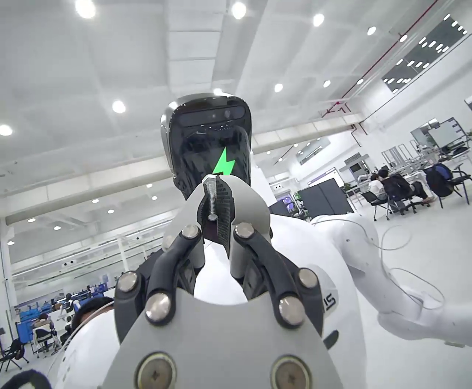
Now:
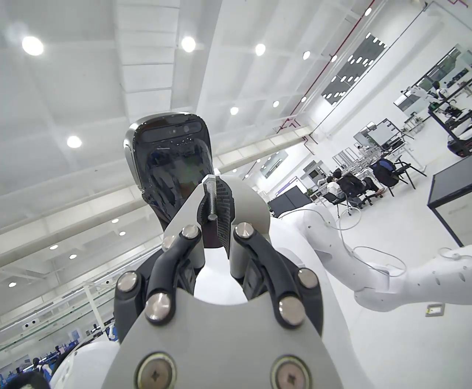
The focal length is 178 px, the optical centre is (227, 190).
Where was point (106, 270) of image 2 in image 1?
[137, 228]
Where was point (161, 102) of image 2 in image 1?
[203, 73]
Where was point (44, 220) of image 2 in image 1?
[88, 176]
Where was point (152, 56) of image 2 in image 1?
[200, 22]
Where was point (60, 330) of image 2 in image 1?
[93, 272]
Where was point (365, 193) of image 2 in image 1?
[411, 199]
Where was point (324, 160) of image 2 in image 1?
[371, 154]
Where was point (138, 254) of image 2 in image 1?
[166, 219]
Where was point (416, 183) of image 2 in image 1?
[470, 198]
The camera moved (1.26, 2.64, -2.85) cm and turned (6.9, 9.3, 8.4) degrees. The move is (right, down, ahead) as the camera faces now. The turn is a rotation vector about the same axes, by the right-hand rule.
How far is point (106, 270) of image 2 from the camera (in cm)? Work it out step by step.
Same point in image 1: (137, 228)
Lens distortion: small
Without the rotation = (137, 228) rotated by (-6.9, -9.3, -8.4) degrees = (102, 274)
Parallax in x = 102 - 106 = -4 px, too small to triangulate
Estimated depth ≈ 503.8 cm
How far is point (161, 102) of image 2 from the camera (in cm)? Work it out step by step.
Same point in image 1: (203, 73)
Lens distortion: small
Without the rotation = (203, 73) rotated by (-6.9, -9.3, -8.4) degrees = (160, 104)
Parallax in y = 104 - 102 = 2 px, too small to triangulate
Estimated depth ≈ 332.9 cm
